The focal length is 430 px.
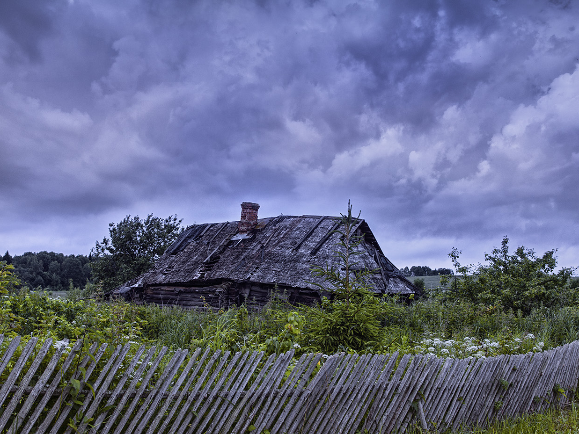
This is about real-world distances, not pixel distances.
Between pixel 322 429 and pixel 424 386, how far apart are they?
1306 millimetres

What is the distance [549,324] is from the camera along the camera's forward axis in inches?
331

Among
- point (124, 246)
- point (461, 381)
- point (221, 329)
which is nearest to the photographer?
point (461, 381)

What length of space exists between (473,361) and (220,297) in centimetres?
1402

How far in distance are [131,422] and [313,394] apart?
171 cm

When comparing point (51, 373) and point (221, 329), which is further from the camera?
point (221, 329)

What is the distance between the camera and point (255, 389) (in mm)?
4148

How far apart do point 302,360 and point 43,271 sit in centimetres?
5122

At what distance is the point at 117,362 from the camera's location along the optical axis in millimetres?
3522

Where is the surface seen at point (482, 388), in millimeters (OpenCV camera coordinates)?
(2458, 2185, 5339)

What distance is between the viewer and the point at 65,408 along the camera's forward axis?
3384 mm

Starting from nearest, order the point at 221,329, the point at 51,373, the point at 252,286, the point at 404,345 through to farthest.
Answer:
the point at 51,373 < the point at 404,345 < the point at 221,329 < the point at 252,286

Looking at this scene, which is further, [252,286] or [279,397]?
[252,286]

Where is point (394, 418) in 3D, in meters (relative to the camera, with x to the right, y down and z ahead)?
(1.19, 2.28, 4.76)

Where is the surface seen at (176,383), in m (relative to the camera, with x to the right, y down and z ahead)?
(-1.00, 1.48, 3.83)

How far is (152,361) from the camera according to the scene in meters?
4.32

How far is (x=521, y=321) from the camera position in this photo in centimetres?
931

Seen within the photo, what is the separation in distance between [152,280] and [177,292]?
1717 millimetres

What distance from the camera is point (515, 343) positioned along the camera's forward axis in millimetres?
6916

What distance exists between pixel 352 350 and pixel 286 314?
1.96 metres

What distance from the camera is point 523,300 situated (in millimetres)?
14354

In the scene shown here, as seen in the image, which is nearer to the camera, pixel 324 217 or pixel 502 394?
pixel 502 394

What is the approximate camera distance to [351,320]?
5.82m
